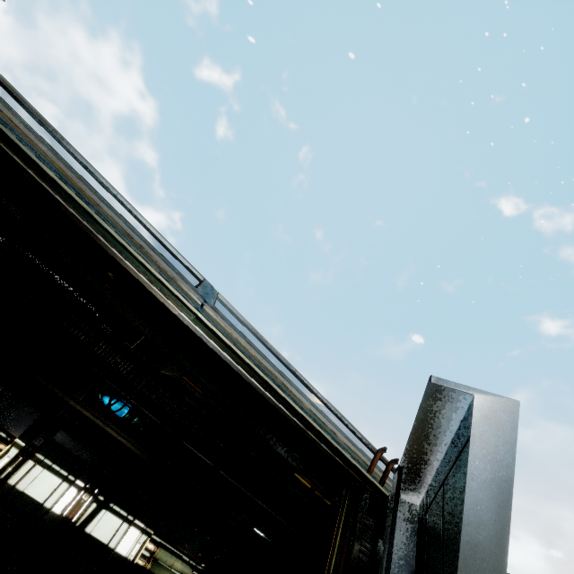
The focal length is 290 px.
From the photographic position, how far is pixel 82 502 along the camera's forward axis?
6.70 metres

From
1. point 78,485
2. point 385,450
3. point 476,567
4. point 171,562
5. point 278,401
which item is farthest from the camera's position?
point 171,562

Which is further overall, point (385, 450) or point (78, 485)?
point (78, 485)

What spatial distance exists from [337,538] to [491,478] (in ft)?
4.35

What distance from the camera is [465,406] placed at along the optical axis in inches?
44.4

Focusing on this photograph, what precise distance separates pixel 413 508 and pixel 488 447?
1147 millimetres

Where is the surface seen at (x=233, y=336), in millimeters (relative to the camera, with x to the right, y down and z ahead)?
(-373, 348, 2008)

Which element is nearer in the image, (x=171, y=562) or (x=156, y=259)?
(x=156, y=259)

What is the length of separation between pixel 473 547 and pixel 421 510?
0.88m

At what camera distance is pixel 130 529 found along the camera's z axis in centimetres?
719

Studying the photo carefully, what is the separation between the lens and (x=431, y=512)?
1.43 metres

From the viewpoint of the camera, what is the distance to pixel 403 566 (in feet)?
5.28

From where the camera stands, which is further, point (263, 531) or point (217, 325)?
point (263, 531)

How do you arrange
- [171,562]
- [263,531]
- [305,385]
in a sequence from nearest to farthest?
[305,385] < [171,562] < [263,531]

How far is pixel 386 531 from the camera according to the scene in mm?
1525

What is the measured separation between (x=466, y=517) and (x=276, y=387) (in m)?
1.01

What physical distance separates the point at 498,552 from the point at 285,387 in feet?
4.51

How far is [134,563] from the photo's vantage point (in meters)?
7.01

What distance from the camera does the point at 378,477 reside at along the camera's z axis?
2.38 m

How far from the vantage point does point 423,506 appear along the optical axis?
1.66 m

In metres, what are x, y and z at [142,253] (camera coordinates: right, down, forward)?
(-0.88, -0.20, 1.74)

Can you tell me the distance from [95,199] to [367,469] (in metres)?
2.74

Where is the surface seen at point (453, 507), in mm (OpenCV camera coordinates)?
(636, 841, 1097)
